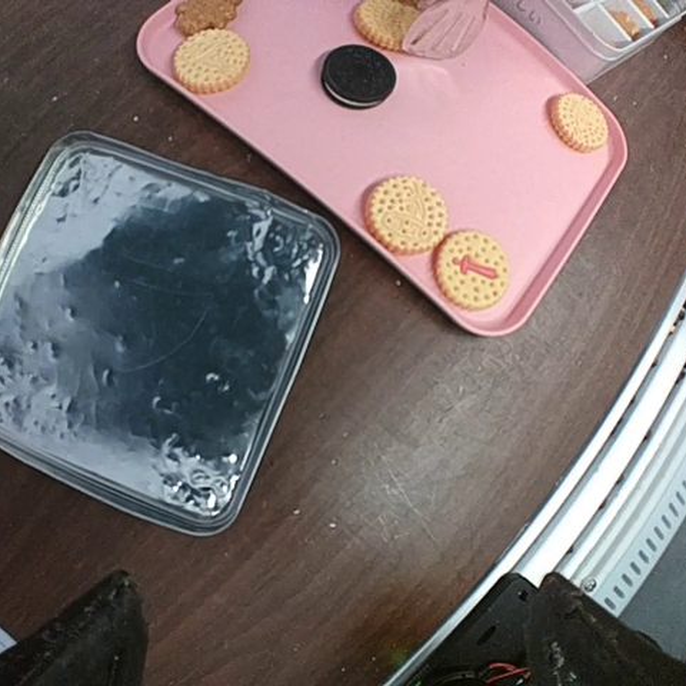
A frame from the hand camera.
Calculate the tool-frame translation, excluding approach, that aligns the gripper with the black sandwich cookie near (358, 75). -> 1.2 centimeters right; 13.7 centimeters up
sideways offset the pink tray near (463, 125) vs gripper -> 8.2 centimeters right
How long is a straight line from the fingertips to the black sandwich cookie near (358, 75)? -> about 28.2 centimeters
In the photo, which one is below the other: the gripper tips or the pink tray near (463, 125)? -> the gripper tips
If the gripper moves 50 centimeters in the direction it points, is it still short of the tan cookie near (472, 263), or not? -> no
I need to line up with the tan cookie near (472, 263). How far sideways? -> 7.9 centimeters right
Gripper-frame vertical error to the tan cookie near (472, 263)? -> 2.6 centimeters up
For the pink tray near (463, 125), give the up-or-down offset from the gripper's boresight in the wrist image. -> 10.9 centimeters up
